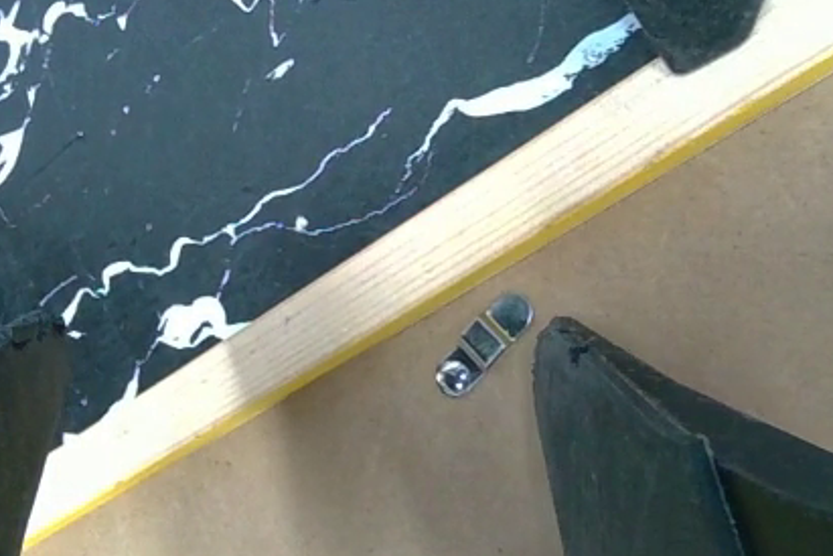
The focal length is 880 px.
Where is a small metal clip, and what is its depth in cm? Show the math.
Position in the image: (495, 331)
Opposite edges: (441, 390), (524, 297)
Size in pixels = √((524 − 441)² + (390 − 297)²) = 125 px
True size ≈ 2.4 cm
Depth = focal length × true size / size in pixels = 880 × 2.4 / 125 = 16.9 cm
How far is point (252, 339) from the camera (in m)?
0.19
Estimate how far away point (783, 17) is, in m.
0.14
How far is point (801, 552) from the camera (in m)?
0.07
